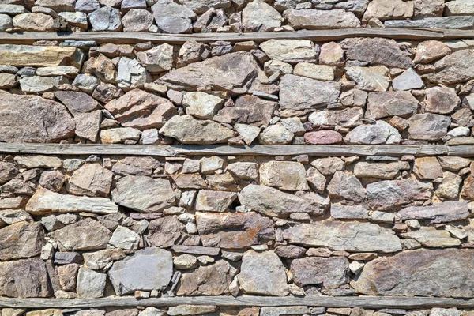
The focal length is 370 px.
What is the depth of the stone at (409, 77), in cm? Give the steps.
Endpoints: (391, 82), (423, 82)
True size ≈ 25.6 cm
Size in pixels = 423 - 391 = 32 px
Distance = focal length × true size / size in pixels = 370 × 25.6 / 32 = 296.0 cm
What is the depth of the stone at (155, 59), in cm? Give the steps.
Endpoints: (136, 56), (174, 56)
True size ≈ 30.2 cm
Size in pixels = 174 - 136 = 38 px
Distance = focal length × true size / size in pixels = 370 × 30.2 / 38 = 294.1 cm
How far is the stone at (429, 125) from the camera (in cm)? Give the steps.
Endpoints: (408, 123), (449, 126)
True size ≈ 31.8 cm
Size in pixels = √((449 - 408)² + (126 - 123)²) = 41 px
Distance = focal length × true size / size in pixels = 370 × 31.8 / 41 = 287.0 cm
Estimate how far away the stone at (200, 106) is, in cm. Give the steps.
Endpoints: (183, 95), (222, 106)
True size ≈ 31.9 cm
Size in pixels = √((222 - 183)² + (106 - 95)²) = 41 px
Distance = focal length × true size / size in pixels = 370 × 31.9 / 41 = 287.9 cm
